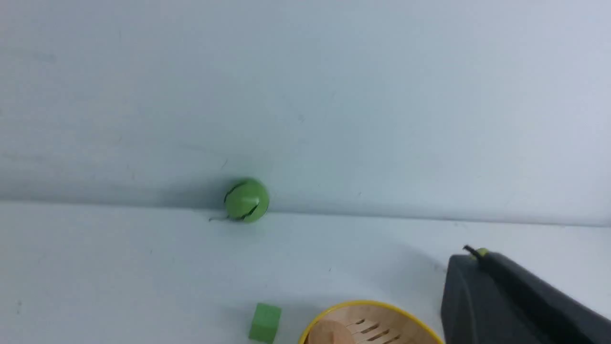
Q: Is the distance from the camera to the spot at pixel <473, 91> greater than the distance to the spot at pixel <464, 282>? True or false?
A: true
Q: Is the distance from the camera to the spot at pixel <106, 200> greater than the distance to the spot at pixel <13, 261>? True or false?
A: true
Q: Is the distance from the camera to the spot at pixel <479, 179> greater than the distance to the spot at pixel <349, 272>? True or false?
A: true
